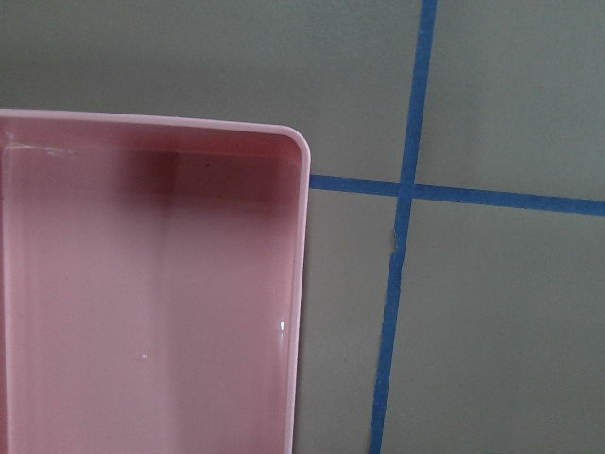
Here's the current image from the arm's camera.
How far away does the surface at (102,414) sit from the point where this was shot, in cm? That's 33.8 centimetres.
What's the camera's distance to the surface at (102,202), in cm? Somewhere near 32.0 centimetres.
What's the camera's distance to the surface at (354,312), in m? Close to 0.322 metres.
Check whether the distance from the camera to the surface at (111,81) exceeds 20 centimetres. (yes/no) yes
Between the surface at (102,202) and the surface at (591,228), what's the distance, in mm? roughly 350 millimetres
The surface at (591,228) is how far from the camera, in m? 0.306 metres, roughly.
